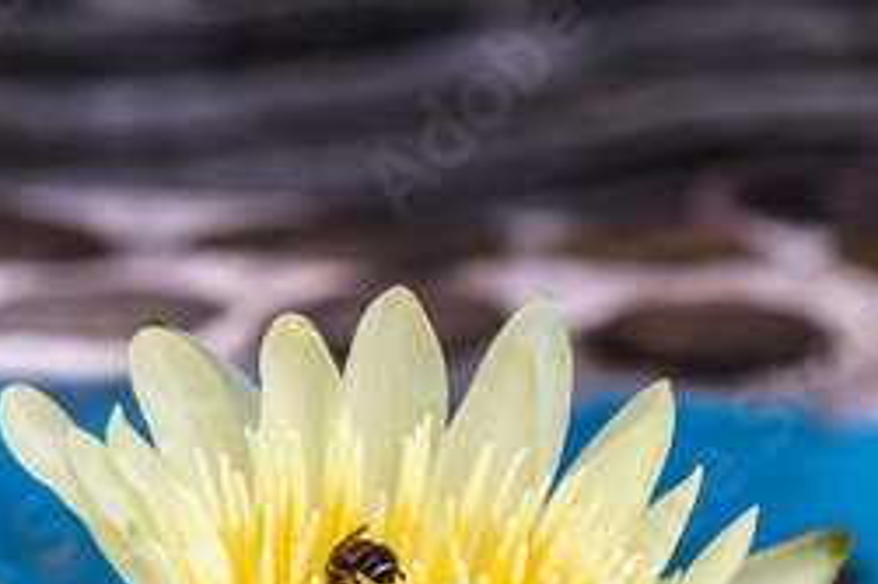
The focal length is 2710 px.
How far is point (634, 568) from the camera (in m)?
0.31
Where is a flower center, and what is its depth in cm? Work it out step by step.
Position in the image: (421, 540)
Endpoints: (201, 526), (652, 575)
Size in pixels = √((652 - 201)² + (575 - 526)²) = 454 px
True size ≈ 5.2 cm
Depth = focal length × true size / size in pixels = 2710 × 5.2 / 454 = 31.0 cm
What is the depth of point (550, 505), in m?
0.31
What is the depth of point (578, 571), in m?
0.31
